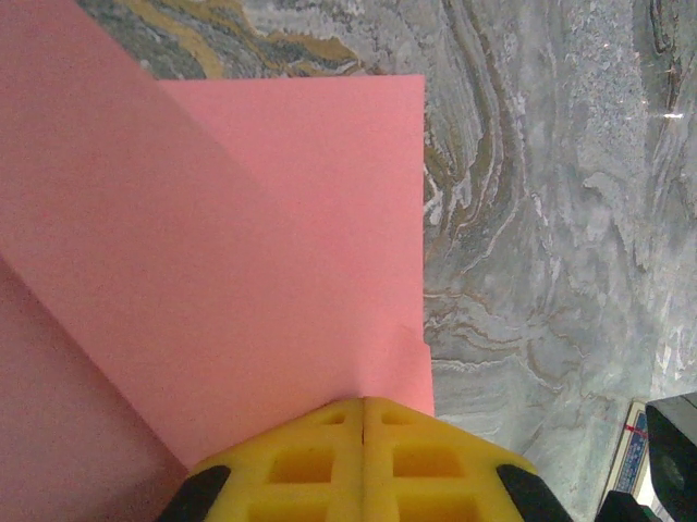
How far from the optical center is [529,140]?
12.0 centimetres

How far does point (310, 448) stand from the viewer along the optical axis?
70mm

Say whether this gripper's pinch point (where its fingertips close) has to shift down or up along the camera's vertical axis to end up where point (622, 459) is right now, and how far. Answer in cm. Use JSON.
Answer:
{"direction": "down", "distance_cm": 9.4}

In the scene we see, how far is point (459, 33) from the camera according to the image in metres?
0.091

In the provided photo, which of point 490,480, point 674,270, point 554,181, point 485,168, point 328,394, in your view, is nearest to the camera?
point 490,480

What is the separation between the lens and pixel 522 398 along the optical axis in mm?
155

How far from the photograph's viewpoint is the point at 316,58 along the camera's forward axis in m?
0.069

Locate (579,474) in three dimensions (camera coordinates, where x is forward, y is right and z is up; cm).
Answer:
(23.2, 12.4, -11.7)

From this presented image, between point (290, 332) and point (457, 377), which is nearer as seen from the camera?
point (290, 332)

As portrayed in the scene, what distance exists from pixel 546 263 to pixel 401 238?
7.7cm

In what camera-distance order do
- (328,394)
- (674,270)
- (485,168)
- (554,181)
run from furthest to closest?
(674,270)
(554,181)
(485,168)
(328,394)

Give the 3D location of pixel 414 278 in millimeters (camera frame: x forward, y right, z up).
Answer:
(97, 14, -4)

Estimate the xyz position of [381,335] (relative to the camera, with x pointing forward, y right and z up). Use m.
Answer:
(0.091, 0.006, -0.016)

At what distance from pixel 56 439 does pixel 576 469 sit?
9.76 inches

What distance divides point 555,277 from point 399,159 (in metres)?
0.095

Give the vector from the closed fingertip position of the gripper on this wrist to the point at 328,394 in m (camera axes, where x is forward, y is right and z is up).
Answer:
(-0.010, -0.006, 0.009)

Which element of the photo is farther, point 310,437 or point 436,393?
point 436,393

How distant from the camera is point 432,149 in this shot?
0.093 metres

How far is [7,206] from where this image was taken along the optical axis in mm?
46

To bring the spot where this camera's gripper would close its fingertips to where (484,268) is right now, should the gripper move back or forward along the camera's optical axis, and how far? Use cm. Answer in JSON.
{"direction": "forward", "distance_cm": 2.5}

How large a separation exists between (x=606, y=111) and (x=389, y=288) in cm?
11.9

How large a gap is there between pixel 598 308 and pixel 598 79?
0.101 metres

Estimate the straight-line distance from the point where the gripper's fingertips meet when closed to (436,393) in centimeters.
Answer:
3.0

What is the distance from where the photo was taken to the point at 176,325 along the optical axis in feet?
0.201

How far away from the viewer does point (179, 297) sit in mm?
61

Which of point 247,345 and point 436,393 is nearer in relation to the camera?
point 247,345

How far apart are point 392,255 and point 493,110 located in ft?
0.156
